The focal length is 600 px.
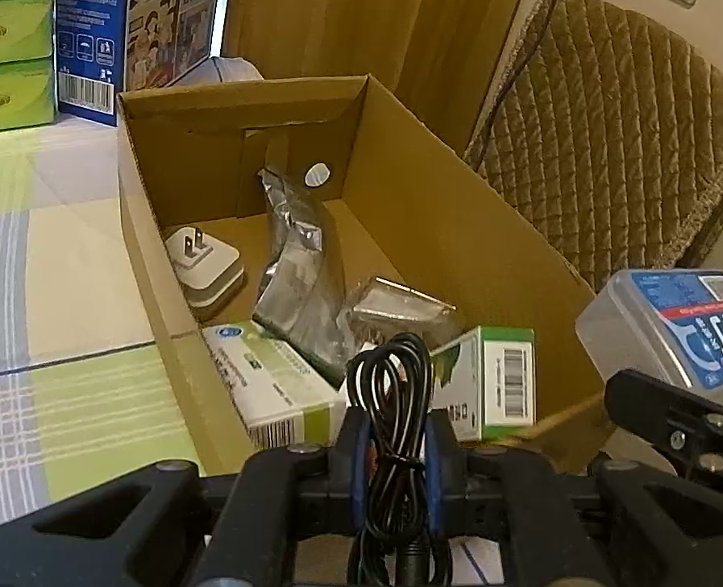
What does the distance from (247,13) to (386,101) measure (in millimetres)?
372

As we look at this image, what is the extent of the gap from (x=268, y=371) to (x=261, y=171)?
0.678ft

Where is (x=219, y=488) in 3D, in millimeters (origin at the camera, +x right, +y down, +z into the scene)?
(-24, 32, 94)

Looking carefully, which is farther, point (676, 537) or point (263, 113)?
point (263, 113)

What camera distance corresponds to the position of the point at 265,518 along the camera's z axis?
0.079m

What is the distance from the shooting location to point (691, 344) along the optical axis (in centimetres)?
16.9

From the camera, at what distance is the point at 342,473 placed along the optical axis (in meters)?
0.104

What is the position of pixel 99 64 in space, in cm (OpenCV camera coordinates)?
(-26.8, -22.8, 53.7)

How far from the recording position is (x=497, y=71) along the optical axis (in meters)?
0.985

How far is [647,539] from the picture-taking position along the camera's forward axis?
2.67 inches

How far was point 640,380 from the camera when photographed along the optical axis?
0.538 ft

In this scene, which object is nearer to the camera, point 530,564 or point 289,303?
point 530,564

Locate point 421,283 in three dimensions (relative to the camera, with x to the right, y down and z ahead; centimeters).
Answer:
(4.8, -0.8, 47.8)

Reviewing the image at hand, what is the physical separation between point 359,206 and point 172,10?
316 millimetres

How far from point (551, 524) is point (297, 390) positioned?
0.251 meters

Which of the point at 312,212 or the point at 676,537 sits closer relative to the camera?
the point at 676,537

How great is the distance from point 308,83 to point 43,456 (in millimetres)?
331

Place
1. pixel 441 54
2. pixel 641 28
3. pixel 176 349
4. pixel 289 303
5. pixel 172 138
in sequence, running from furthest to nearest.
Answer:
pixel 441 54, pixel 641 28, pixel 172 138, pixel 289 303, pixel 176 349

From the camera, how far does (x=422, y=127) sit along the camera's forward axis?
430 mm

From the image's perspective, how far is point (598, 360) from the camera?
0.620 ft

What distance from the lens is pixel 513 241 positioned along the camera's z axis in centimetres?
37.1

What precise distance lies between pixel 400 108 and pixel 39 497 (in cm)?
37.0

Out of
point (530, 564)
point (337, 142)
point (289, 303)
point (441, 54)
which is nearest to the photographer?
point (530, 564)
